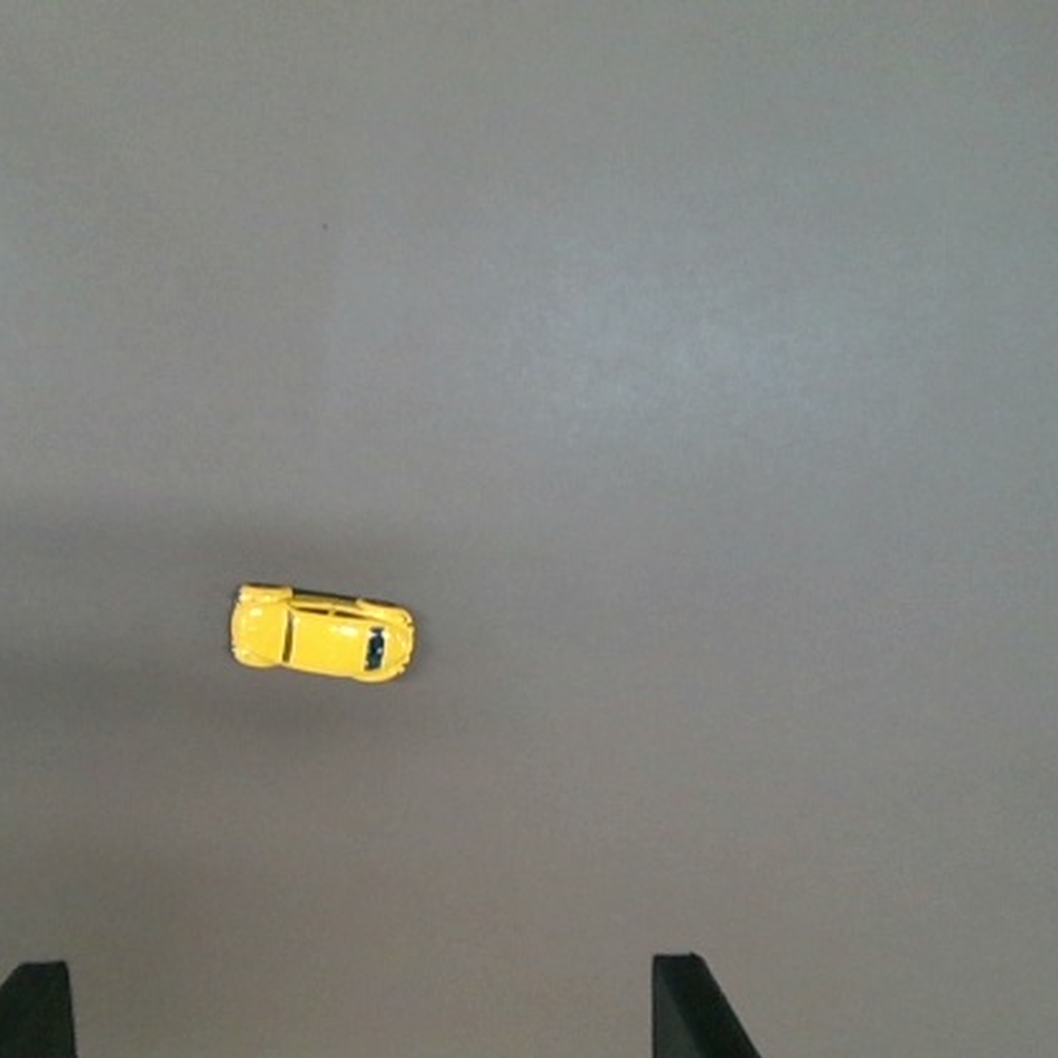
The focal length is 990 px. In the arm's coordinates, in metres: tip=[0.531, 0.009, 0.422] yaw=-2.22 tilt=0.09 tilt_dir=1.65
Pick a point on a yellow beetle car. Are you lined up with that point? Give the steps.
Yellow beetle car: at (298, 629)
Spot straight below the gripper: (451, 590)
Gap right in the picture ≈ -0.083 m
Gap up in the picture ≈ -0.014 m
Picture right, in the arm's axes = (cos(yaw), sin(yaw)) = (cos(-2.22), sin(-2.22)) = (-0.605, -0.797)
Picture up, in the arm's axes = (-sin(yaw), cos(yaw)) = (0.797, -0.605)
Move = gap right * picture right + gap up * picture up = -0.083 * (-0.605, -0.797) + (-0.014) * (0.797, -0.605) = (0.039, 0.075) m
Target = tip + move = (0.531, 0.009) + (0.039, 0.075) = (0.570, 0.084) m
Distance to move = sqrt(0.039^2 + 0.075^2) = 0.085 m
Lined up (within 0.02 m)? 0.085 >= 0.02, so no
